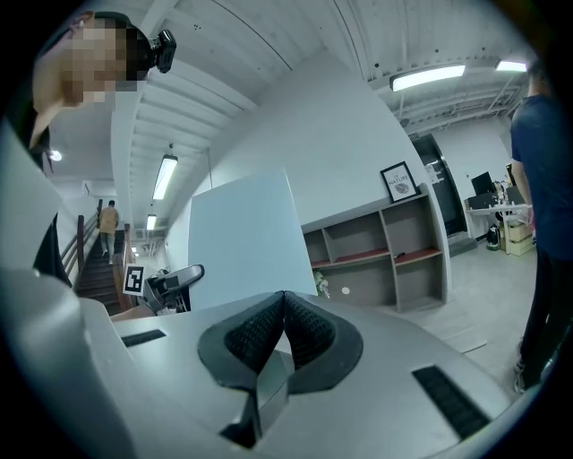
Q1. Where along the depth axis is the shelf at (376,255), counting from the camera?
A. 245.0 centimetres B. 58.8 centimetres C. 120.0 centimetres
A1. B.

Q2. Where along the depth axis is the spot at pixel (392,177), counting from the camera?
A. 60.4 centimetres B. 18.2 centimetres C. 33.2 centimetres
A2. A.

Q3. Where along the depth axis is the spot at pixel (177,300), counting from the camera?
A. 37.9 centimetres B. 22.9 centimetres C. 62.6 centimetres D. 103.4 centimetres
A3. B.

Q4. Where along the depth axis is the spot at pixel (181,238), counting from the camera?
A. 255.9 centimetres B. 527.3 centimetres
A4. A.

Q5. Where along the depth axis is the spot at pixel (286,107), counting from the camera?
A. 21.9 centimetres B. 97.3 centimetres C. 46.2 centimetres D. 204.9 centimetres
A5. B.

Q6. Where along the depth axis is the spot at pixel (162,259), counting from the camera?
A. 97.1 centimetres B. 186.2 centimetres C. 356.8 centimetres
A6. C.

